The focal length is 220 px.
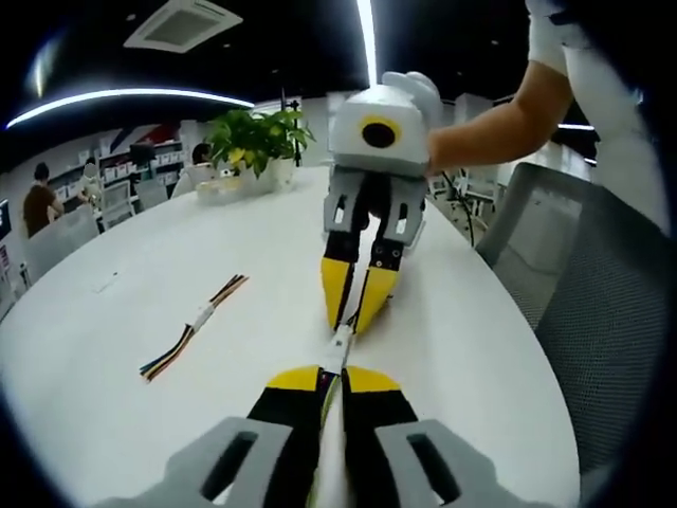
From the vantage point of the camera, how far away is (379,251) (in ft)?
0.510

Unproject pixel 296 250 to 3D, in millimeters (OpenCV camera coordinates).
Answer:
(-54, -18, 310)

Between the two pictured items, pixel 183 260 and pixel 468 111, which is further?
pixel 468 111

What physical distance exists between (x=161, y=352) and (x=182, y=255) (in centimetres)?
21.4

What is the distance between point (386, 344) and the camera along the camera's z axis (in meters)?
0.161

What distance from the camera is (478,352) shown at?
14.2cm

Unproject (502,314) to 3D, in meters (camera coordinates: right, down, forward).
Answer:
(0.171, 0.053, 0.177)

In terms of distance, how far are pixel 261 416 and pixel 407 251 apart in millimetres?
143

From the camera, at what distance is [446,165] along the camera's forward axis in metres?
0.229

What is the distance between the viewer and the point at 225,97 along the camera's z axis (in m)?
3.799

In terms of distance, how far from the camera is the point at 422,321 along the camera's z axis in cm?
18.2

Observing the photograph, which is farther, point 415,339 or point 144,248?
point 144,248

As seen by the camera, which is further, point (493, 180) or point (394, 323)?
point (493, 180)

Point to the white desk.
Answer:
(127, 318)

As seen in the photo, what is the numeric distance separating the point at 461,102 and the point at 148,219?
5819mm

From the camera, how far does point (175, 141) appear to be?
4.131 metres

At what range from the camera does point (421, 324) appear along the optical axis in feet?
0.586

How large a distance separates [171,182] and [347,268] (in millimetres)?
6334
